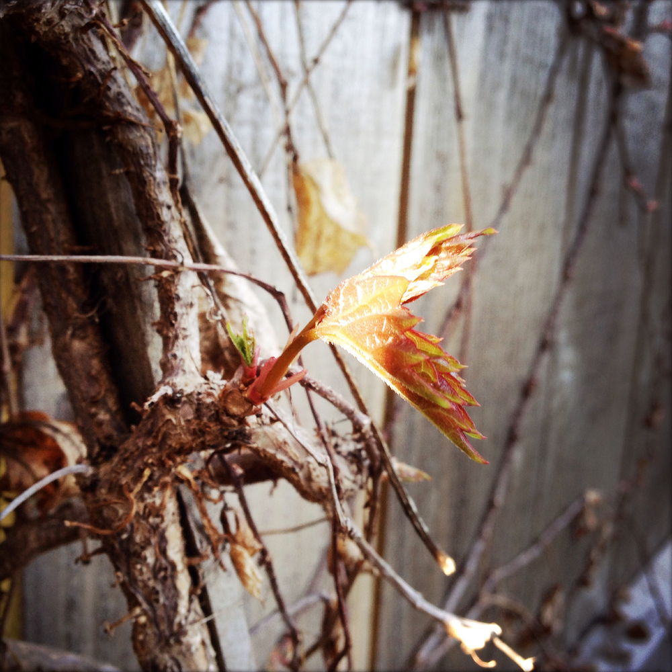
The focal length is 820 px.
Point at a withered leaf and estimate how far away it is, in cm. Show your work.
Location: (326, 218)
Opposite edges: (318, 158), (333, 270)
Apparent span = √((333 - 318)² + (270 - 158)²) = 113 px
Actual span ≈ 3.5 cm
Distance from the camera = focal length × actual span / apparent span = 820 × 3.5 / 113 = 25.4 cm
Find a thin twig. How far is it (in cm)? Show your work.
Location: (465, 179)
Opposite edges: (446, 7), (465, 359)
Apparent span = √((465 - 446)² + (359 - 7)²) = 353 px
Actual span ≈ 14.3 cm
Distance from the camera = focal length × actual span / apparent span = 820 × 14.3 / 353 = 33.2 cm
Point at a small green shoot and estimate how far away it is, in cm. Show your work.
Location: (244, 342)
Opposite edges: (242, 316), (251, 365)
Apparent span = √((251 - 242)² + (365 - 316)²) = 50 px
Actual span ≈ 1.0 cm
Distance from the camera = focal length × actual span / apparent span = 820 × 1.0 / 50 = 16.4 cm
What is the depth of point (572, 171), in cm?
39.5
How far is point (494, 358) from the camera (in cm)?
37.7
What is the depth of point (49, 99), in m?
0.198
